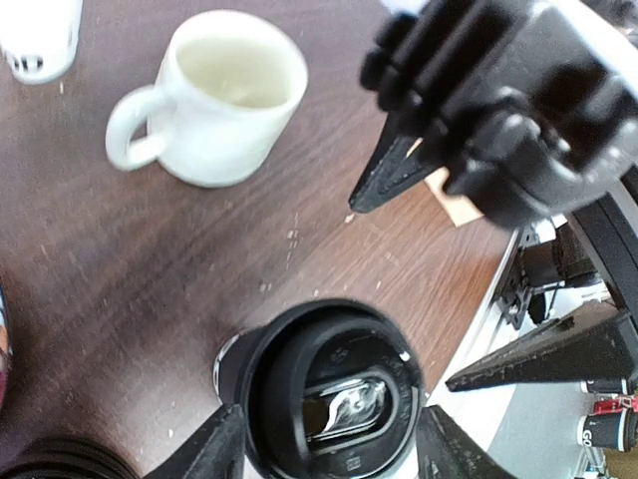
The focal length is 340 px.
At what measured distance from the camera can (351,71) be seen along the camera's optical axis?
362 millimetres

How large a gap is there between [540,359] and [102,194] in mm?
260

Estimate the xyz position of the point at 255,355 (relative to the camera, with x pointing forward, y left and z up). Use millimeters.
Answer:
(116, 26, -38)

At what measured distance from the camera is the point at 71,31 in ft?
0.531

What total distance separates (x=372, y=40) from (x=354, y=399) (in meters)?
0.457

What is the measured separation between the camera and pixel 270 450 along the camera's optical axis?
0.105 metres

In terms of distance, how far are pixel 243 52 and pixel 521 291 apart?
43.2cm

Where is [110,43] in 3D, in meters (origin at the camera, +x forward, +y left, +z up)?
(0.214, 0.192, 0.181)

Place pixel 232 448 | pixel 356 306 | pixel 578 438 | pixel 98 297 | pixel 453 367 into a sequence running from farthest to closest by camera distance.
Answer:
pixel 578 438, pixel 453 367, pixel 98 297, pixel 356 306, pixel 232 448

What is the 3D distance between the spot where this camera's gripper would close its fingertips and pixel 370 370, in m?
0.038

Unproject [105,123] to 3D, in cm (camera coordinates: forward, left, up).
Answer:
(20.2, 16.8, 9.5)

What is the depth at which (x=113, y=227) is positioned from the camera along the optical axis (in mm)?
192

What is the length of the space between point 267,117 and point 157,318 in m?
0.143

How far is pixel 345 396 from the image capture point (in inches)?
4.71

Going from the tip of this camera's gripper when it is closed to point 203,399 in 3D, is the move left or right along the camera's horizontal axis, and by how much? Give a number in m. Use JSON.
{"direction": "left", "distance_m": 0.083}

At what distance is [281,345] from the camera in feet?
0.401

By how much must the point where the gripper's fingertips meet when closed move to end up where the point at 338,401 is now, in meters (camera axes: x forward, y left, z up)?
(0.025, -0.003, -0.004)

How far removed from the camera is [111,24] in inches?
8.53

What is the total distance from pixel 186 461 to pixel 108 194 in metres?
0.199

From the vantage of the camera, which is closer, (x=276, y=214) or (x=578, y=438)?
(x=276, y=214)

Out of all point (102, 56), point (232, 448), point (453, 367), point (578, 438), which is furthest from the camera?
point (578, 438)

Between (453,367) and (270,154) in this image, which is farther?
(453,367)

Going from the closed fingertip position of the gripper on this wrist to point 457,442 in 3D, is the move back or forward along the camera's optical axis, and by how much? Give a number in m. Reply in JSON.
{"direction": "back", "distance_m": 0.025}

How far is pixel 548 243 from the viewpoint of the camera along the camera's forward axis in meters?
0.396

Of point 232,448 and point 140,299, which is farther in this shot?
point 140,299

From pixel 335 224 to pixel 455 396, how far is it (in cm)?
21.8

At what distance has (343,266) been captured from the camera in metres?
0.281
